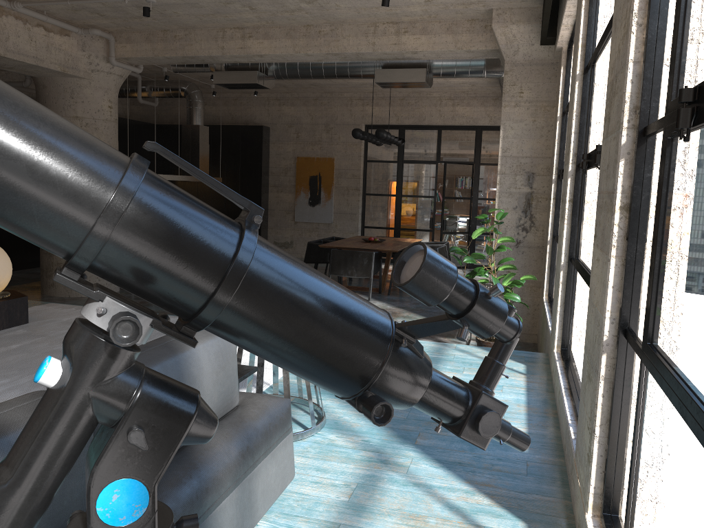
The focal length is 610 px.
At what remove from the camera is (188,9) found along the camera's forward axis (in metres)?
7.06

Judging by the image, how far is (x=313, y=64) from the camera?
8.32 m

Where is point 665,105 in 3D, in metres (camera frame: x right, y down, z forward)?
(0.82, -0.41, 1.58)

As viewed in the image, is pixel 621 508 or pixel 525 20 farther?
pixel 525 20

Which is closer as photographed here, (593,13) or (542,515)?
(542,515)

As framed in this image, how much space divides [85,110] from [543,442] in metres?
7.68

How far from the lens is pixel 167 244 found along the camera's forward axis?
475 millimetres

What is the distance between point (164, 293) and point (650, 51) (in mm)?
1818

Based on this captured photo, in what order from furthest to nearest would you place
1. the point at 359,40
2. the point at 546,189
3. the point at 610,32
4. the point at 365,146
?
the point at 365,146 → the point at 359,40 → the point at 546,189 → the point at 610,32

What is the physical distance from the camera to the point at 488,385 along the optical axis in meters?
0.67

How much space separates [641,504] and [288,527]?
121cm

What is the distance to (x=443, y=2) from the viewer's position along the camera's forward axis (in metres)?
6.42

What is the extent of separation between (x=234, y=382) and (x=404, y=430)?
1.20m

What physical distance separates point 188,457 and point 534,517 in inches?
53.1

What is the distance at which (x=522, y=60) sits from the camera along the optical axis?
669cm

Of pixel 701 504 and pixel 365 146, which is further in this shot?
pixel 365 146

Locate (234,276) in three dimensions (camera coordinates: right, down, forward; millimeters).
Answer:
(-95, 10, 496)

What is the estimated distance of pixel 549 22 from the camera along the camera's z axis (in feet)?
20.1

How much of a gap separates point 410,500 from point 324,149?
12.1m

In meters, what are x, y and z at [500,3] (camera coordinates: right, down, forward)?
(1.56, -2.73, 6.39)

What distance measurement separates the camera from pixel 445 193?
13057mm

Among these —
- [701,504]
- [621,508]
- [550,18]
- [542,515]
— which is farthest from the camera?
[550,18]

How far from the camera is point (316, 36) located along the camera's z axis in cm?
750
